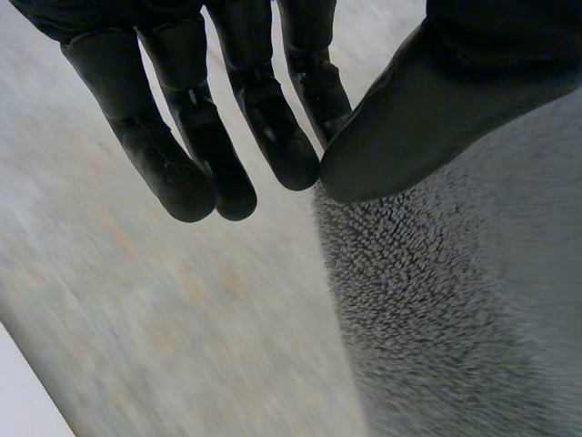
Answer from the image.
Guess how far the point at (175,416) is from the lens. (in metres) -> 0.535 metres
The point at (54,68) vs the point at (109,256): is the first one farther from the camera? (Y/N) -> Y
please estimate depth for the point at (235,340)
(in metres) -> 0.559 metres
